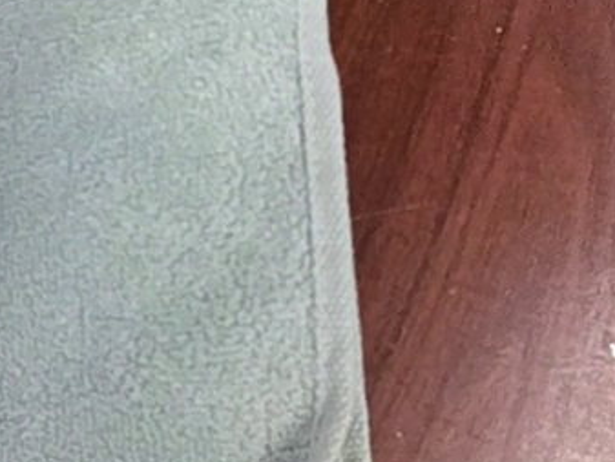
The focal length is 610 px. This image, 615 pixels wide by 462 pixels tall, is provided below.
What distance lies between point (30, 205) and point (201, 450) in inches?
2.31

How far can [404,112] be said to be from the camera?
0.127 metres

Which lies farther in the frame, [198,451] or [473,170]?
[473,170]

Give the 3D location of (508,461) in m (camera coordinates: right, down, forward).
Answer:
(0.041, 0.045, 0.113)

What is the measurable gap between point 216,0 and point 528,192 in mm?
78

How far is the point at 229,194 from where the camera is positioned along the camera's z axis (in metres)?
0.117

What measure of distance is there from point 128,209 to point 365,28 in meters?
0.065

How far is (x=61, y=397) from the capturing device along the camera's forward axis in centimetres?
10.5

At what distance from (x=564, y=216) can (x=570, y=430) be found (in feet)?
0.146

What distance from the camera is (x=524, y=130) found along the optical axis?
12.9 cm

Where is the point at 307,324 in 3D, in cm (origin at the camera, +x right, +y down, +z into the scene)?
(0.0, 1.7, 11.3)

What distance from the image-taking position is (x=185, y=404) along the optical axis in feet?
0.351

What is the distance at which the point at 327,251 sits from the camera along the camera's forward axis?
0.117m

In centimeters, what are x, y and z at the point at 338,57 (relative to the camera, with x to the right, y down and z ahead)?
(0.7, -3.7, 12.9)

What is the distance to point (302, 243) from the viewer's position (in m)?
0.117

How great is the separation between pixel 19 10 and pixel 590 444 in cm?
15.6

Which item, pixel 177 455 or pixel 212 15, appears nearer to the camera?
pixel 177 455

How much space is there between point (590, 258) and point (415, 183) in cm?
4.2

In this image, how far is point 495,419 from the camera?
0.114 m

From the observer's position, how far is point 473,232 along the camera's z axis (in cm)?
12.3
